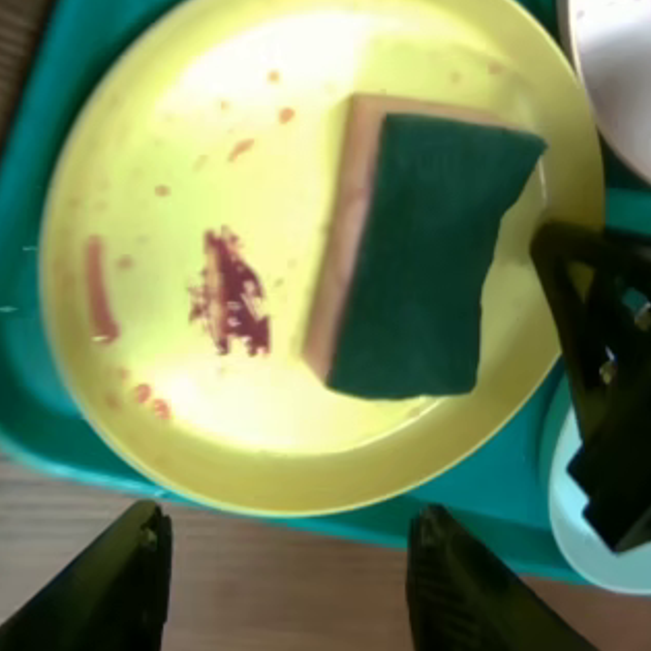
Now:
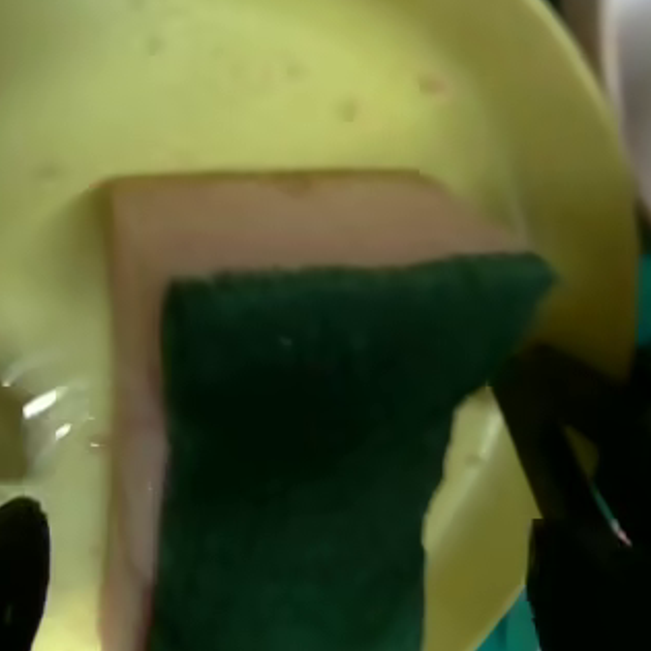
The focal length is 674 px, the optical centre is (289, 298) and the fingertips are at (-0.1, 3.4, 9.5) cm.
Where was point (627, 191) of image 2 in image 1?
[592, 124]
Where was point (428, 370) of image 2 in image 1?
[482, 174]
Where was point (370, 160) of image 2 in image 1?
[467, 103]
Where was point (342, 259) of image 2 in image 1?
[453, 118]
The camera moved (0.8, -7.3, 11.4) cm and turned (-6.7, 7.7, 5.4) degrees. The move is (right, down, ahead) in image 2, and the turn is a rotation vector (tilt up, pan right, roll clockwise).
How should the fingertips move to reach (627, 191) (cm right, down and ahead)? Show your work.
Match in image 1: (592, 124)
Lens distortion: small
With the camera's turn undone = (592, 124) rotated by (6.7, -7.7, -5.4) degrees = (477, 24)
Parallax in y = 24 - 191 = -167 px
Pixels from centre = 24 - 298 = -274 px
Depth = (focal length * move down - pixels from centre * move ahead) / parallax = (674 * (-7.3) - (-274) * 11.4) / (-167) = (-4920.2 - (-3123.6)) / (-167) = -1796.6 / (-167) = 10.8 cm
Right of the camera = (x - centre x) * depth / focal length = (627 - 289) * 10.8 / 674 = 5.4 cm
Down from the camera = (y - centre y) * depth / focal length = (191 - 298) * 10.8 / 674 = -1.7 cm
From the fingertips = (right, down, depth) - fingertips = (5.4, -1.7, 10.8) - (-0.1, 3.4, 9.5) = (5.5, -5.1, 1.3) cm
Between the fingers? no
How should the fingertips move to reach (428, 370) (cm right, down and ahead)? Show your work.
Match in image 1: (482, 174)
Lens distortion: small
With the camera's turn undone = (482, 174) rotated by (6.7, -7.7, -5.4) degrees = (375, 81)
Parallax in y = 81 - 370 = -289 px
Pixels from centre = 81 - 298 = -217 px
Depth = (focal length * move down - pixels from centre * move ahead) / parallax = (674 * (-7.3) - (-217) * 11.4) / (-289) = (-4920.2 - (-2473.8)) / (-289) = -2446.4 / (-289) = 8.5 cm
Right of the camera = (x - centre x) * depth / focal length = (428 - 289) * 8.5 / 674 = 1.8 cm
Down from the camera = (y - centre y) * depth / focal length = (370 - 298) * 8.5 / 674 = 0.9 cm
From the fingertips = (right, down, depth) - fingertips = (1.8, 0.9, 8.5) - (-0.1, 3.4, 9.5) = (1.9, -2.5, -1.0) cm
Between the fingers? no
